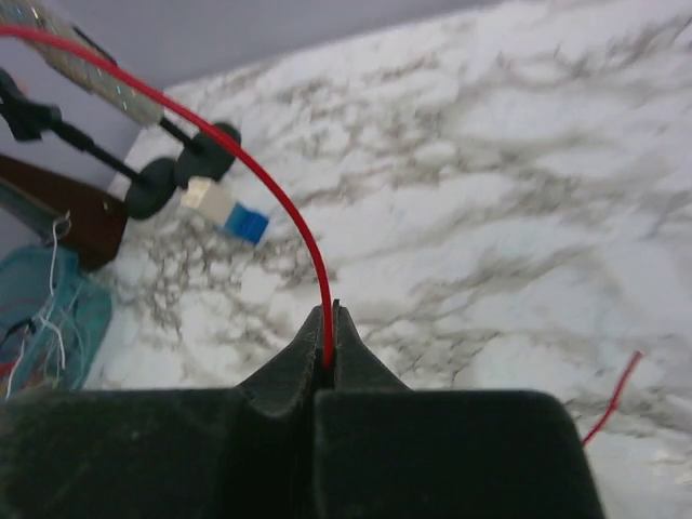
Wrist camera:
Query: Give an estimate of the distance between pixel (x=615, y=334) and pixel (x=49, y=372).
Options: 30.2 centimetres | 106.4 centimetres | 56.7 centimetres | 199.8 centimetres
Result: 56.7 centimetres
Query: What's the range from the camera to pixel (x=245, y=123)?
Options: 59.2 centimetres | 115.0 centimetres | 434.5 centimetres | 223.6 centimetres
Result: 59.2 centimetres
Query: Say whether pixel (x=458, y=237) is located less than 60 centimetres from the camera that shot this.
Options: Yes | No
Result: Yes
